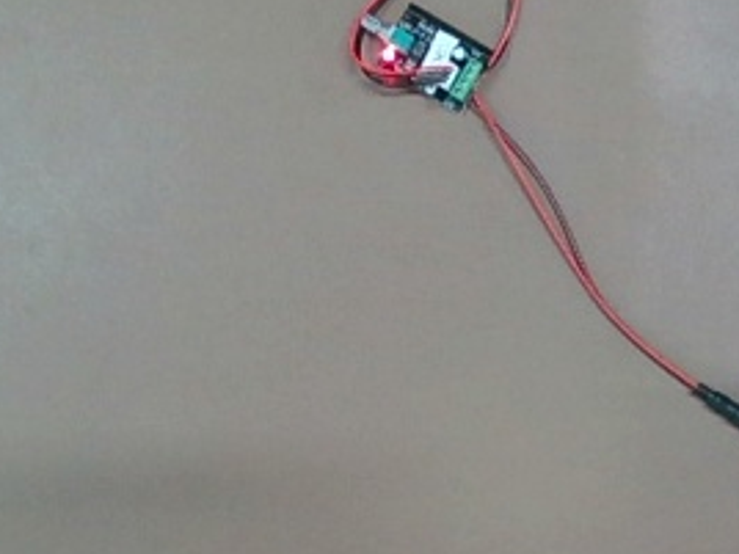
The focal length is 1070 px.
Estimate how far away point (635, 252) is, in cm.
55.6
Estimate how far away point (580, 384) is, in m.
0.566
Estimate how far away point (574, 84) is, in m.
0.546
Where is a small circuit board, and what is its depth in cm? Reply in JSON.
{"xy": [420, 37], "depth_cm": 53.4}
